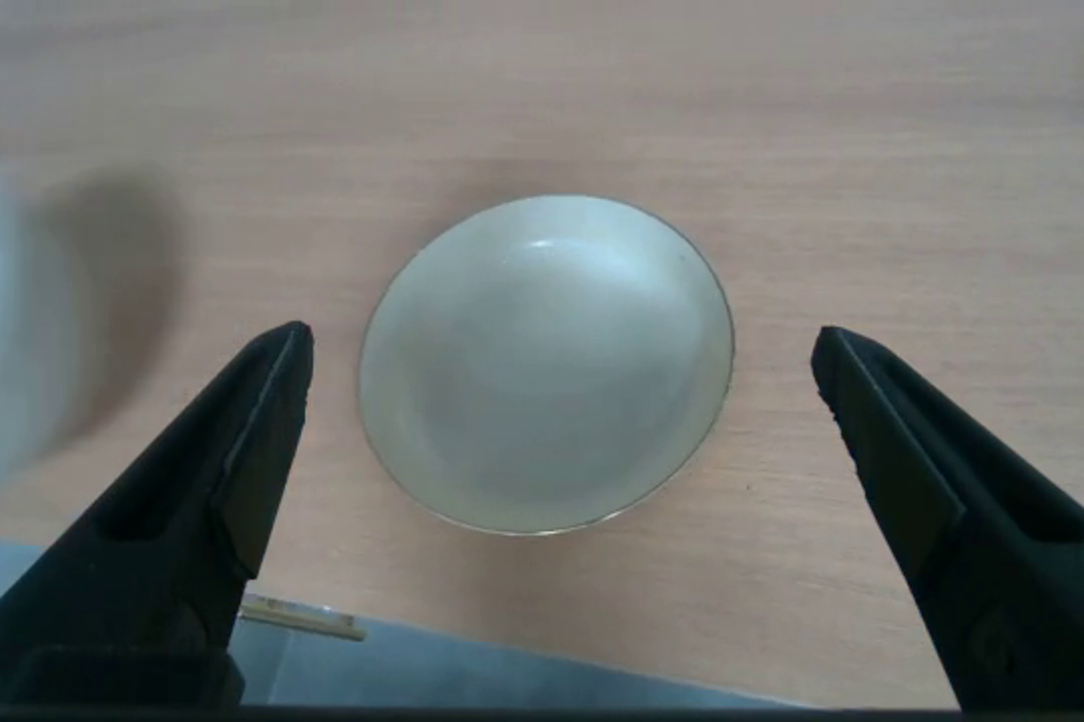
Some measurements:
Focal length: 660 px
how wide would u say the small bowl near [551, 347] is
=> Roughly 15.0cm.
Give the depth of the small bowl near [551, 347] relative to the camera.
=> Around 28.4cm.
